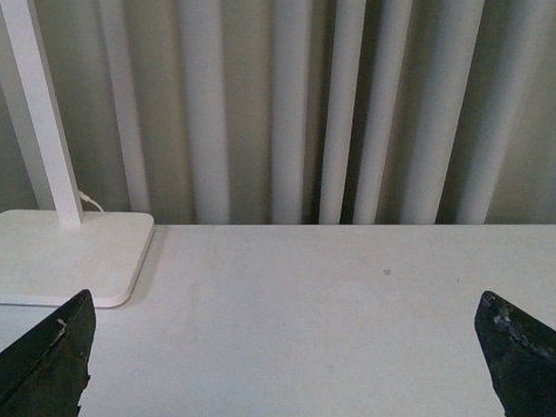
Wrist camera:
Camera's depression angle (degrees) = 31
